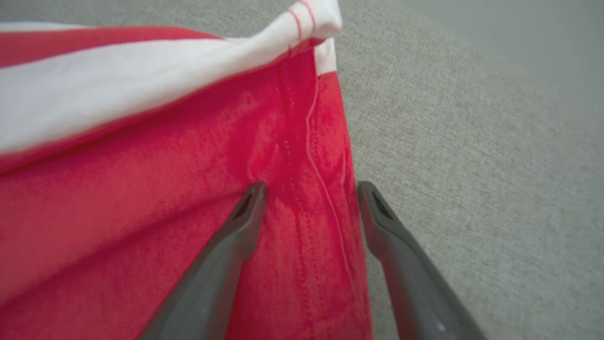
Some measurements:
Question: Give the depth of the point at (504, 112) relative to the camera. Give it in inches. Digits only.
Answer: 5.0

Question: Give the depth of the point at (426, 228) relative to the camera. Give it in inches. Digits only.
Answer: 3.6

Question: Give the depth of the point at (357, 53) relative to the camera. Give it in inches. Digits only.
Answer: 4.7

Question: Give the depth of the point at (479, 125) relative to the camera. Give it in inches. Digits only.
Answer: 4.7

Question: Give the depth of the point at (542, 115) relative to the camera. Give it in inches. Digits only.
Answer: 5.2

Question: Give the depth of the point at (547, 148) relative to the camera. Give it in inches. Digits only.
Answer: 4.9

